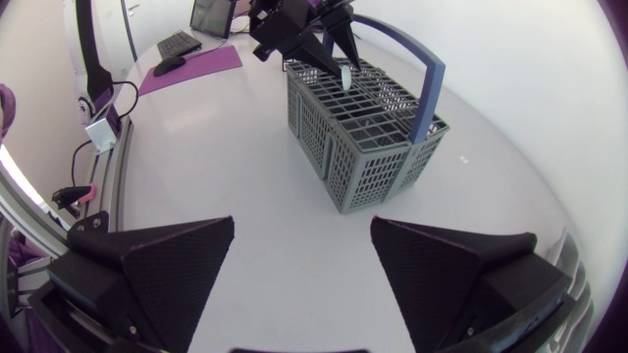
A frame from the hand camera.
How much distance separates the camera from the basket seen at (362, 146)? Use millimetres. Answer in JSON. Answer: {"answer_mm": 218}
In this image, which is closer: the spot at (375, 201) or the spot at (357, 170)? Answer in JSON. Answer: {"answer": "spot at (357, 170)"}
What's the depth to the spot at (157, 33)? Use millimetres. Answer in JSON. Answer: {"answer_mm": 1878}
For the log: distance between the spot at (157, 33) and the basket seen at (362, 146)? Use millimetres. Answer in JSON. Answer: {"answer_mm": 2905}
Quick check: how far is the spot at (413, 62) from the spot at (375, 201)? Use millimetres. Answer in JSON. Answer: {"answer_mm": 650}
Where along the depth axis is the spot at (422, 313), counting from the camera? Use millimetres. Answer in JSON. Answer: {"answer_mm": 55}
